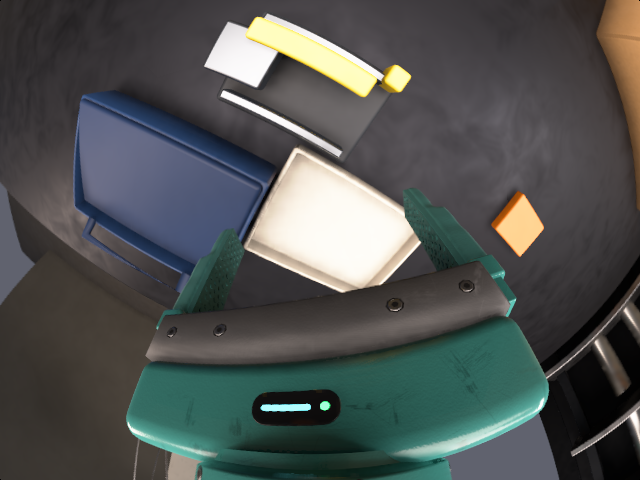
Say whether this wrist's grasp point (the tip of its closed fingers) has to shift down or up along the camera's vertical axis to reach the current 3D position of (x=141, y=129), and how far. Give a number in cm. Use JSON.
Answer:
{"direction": "up", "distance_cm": 7.7}

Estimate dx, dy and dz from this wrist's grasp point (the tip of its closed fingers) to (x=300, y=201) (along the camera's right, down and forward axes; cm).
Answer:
(-1.8, -2.6, 8.4)

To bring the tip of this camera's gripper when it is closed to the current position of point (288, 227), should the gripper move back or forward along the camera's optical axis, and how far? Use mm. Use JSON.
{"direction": "forward", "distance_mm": 100}

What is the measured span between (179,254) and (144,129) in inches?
5.50

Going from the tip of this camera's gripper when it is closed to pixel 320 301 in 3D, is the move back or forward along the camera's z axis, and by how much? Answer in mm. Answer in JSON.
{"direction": "back", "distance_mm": 87}

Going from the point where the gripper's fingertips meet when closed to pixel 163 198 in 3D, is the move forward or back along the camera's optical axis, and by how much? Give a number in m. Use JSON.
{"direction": "forward", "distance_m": 0.033}

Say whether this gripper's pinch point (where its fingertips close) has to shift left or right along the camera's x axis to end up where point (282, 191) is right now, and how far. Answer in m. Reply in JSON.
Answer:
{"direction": "left", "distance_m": 0.036}

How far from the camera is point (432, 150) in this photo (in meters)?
0.208

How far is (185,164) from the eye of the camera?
162mm

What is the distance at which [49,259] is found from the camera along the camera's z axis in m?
1.284

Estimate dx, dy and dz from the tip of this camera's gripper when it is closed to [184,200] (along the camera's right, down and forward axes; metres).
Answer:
(-0.117, -0.023, 0.033)

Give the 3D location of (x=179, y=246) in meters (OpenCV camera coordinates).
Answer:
(-0.149, 0.007, 0.226)

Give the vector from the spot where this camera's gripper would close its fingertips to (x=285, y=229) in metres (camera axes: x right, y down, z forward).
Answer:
(-0.036, 0.001, 0.101)

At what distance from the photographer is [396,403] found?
0.037 metres

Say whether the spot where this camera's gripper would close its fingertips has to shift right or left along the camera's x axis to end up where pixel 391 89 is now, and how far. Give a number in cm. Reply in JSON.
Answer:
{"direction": "right", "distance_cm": 5.4}

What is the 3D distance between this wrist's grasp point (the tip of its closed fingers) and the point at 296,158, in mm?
89

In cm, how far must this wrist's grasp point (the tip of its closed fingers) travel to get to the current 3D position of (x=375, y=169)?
10.5

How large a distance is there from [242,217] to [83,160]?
201 millimetres

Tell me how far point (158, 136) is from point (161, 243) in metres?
0.125

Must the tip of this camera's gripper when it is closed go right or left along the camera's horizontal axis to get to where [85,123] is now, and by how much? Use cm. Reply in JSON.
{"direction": "left", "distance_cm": 22.2}
